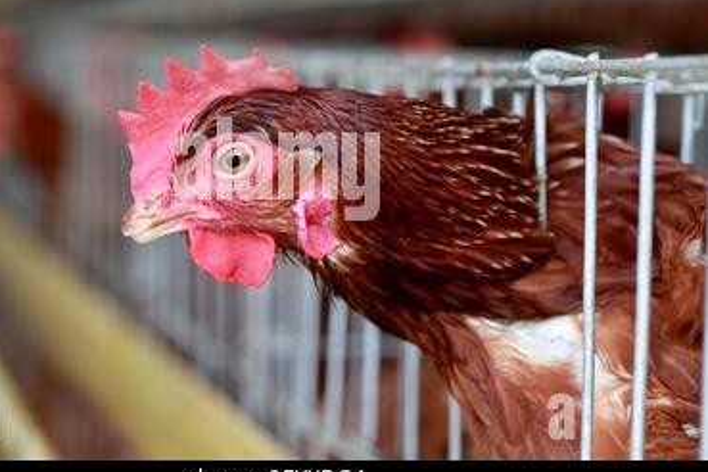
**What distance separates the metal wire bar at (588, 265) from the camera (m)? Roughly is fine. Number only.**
0.68

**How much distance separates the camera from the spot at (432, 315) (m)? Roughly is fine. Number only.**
0.74

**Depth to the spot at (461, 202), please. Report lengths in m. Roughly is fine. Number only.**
0.71

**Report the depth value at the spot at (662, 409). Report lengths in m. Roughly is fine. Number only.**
0.71

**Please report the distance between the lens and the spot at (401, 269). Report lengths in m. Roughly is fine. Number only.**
0.71

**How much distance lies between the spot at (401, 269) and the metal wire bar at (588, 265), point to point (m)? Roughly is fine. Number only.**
0.07

